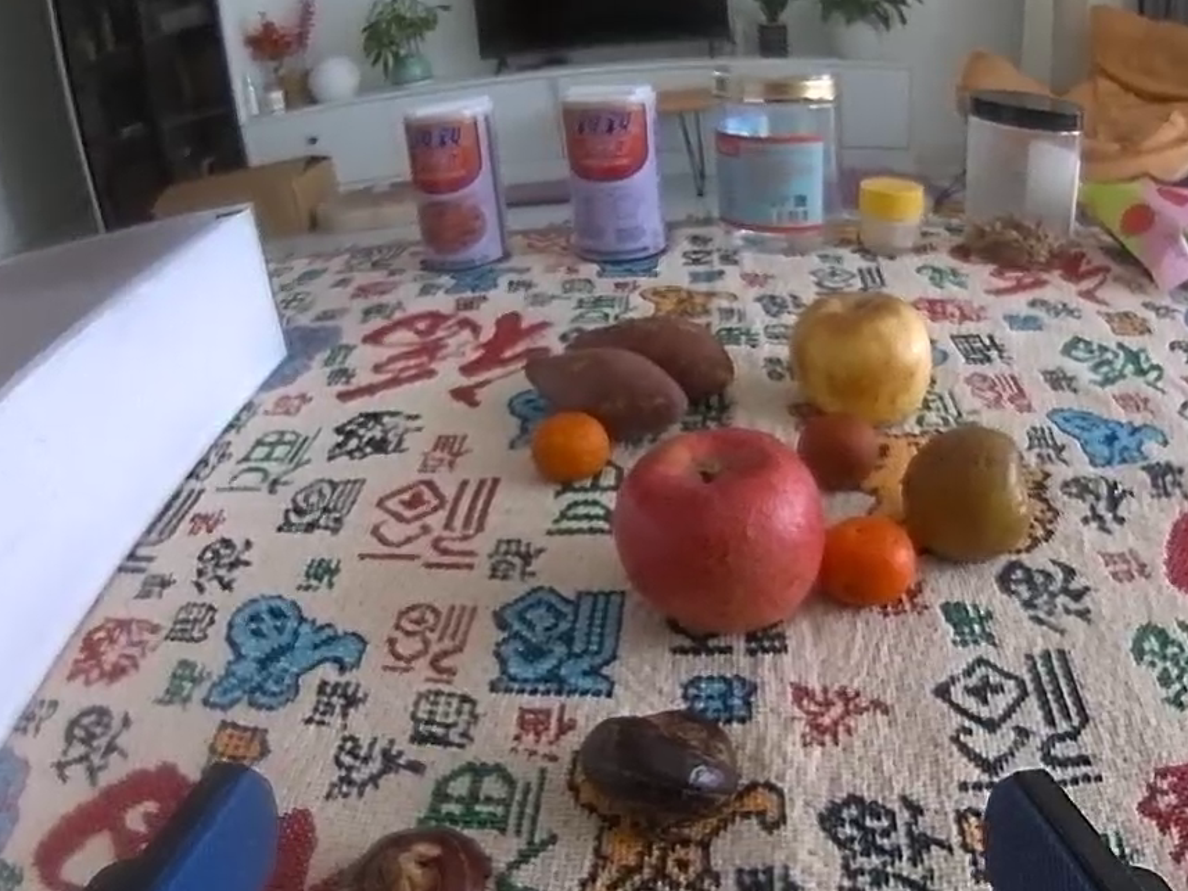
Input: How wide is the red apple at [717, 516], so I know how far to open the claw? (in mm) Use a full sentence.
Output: To grasp the red apple at [717, 516], the gripper must open about 64 millimetres.
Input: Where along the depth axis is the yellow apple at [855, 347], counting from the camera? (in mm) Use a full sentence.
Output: The distance from the camera to the yellow apple at [855, 347] is 344 millimetres.
